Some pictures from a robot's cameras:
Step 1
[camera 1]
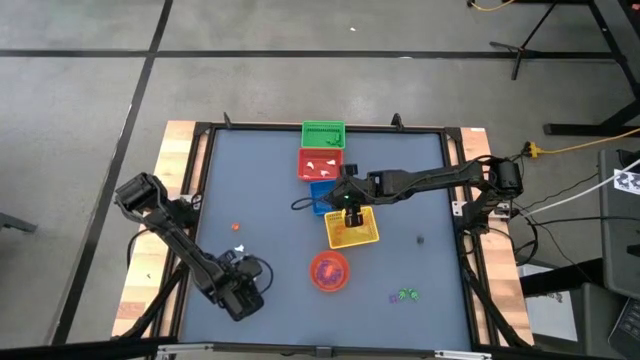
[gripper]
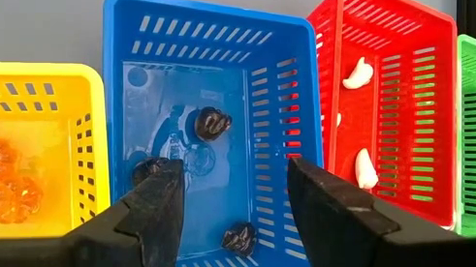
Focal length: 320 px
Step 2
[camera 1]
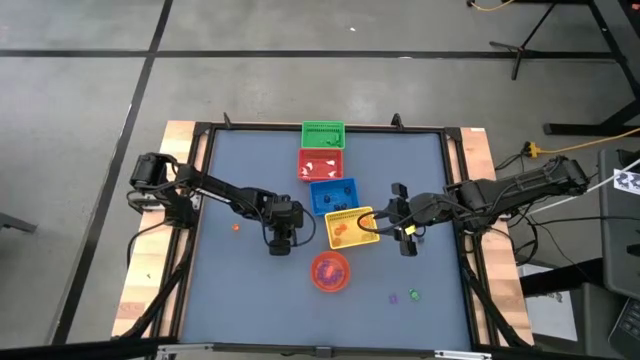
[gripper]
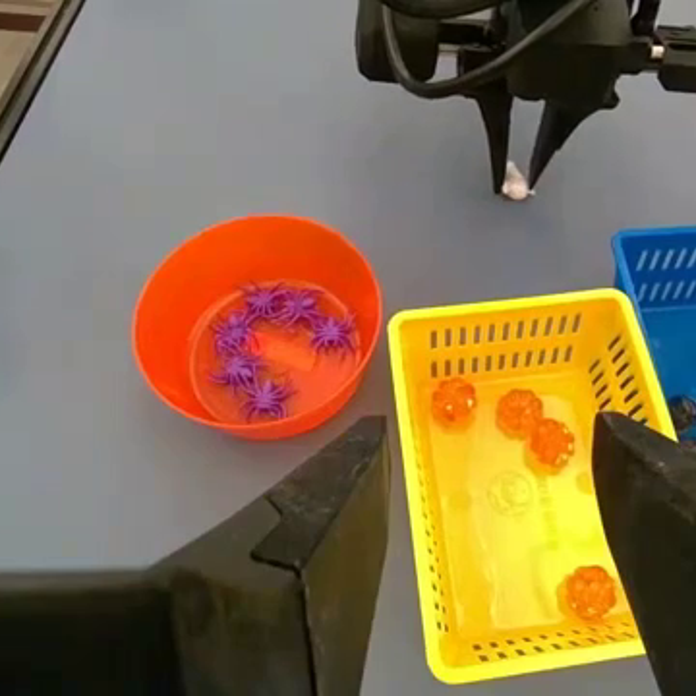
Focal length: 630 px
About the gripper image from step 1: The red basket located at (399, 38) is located twenty-two centimetres from the end effector's fingertips.
